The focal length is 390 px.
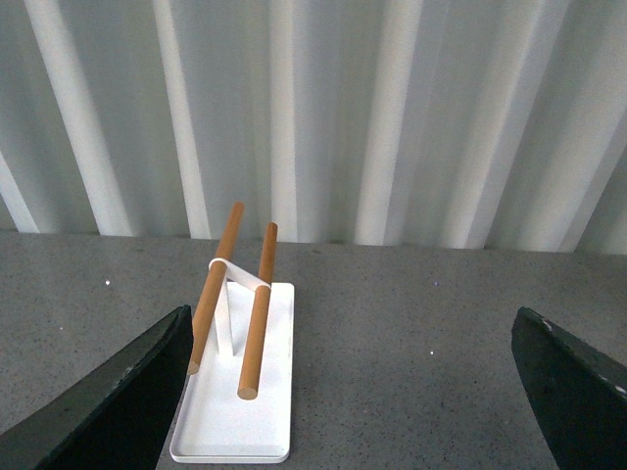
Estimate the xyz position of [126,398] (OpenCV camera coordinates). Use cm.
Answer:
(-3.4, 2.8, 7.0)

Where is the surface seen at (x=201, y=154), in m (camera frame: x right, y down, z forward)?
(-0.166, -0.129, 0.578)

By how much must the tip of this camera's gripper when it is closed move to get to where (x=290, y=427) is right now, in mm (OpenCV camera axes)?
(-31, 161, 281)

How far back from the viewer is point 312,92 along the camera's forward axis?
539mm

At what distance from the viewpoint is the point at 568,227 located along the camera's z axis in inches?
25.79

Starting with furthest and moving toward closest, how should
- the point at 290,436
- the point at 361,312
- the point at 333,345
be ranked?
the point at 361,312
the point at 333,345
the point at 290,436

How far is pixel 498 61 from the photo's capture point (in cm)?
53.5

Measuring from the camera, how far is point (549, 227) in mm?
666

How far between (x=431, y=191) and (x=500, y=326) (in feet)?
0.850

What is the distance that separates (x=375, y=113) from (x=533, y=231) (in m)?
0.371

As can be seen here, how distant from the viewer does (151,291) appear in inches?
21.48

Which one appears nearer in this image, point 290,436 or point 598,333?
point 290,436

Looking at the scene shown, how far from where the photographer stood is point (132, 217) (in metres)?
0.661

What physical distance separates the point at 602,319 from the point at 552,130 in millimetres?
292

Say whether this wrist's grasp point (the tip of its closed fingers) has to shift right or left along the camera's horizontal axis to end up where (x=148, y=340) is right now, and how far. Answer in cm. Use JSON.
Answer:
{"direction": "left", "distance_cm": 4.4}

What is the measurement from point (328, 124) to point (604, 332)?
0.474m

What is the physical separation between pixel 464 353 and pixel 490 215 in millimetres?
289

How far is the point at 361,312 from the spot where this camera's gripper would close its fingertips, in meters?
0.436

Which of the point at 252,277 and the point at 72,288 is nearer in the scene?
the point at 252,277

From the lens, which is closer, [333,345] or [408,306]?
[333,345]

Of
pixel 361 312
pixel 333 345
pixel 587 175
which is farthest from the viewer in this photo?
pixel 587 175

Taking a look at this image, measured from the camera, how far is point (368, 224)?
0.667 metres

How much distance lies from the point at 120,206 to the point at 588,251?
0.834 metres

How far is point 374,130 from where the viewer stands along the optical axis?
0.579 m

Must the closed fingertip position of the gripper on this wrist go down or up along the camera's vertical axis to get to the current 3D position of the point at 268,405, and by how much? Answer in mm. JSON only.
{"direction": "down", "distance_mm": 147}

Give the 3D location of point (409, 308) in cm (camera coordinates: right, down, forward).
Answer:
(13.2, 9.3, 54.0)

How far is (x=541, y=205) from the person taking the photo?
66.5 centimetres
